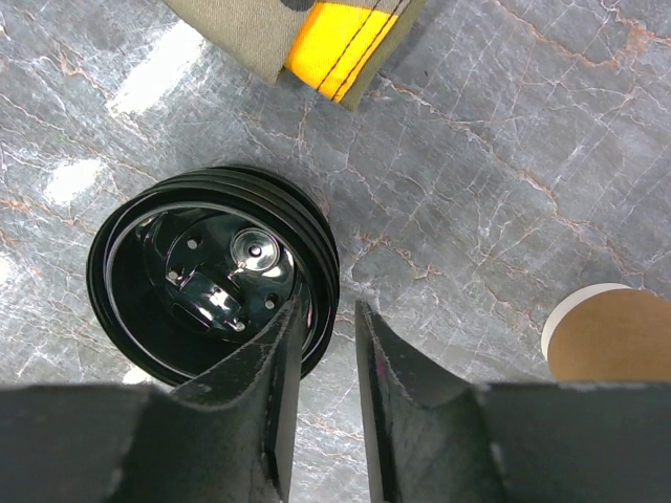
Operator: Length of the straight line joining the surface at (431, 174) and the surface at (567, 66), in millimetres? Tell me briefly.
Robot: The 3D distance between the surface at (431, 174) and the surface at (567, 66) comes to 74 millimetres.
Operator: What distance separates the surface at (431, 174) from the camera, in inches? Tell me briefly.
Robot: The surface at (431, 174) is at a depth of 7.6 inches.
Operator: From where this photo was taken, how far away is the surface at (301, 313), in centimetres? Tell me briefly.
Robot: Relative to the camera, the surface at (301, 313) sits at a depth of 14.7 centimetres.
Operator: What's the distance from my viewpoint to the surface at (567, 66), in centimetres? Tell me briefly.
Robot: From the viewpoint of this photo, the surface at (567, 66) is 17.8 centimetres away.
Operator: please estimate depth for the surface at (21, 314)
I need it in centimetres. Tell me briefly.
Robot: The surface at (21, 314) has a depth from the camera of 21.4 centimetres.
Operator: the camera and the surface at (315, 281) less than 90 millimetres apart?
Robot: No.
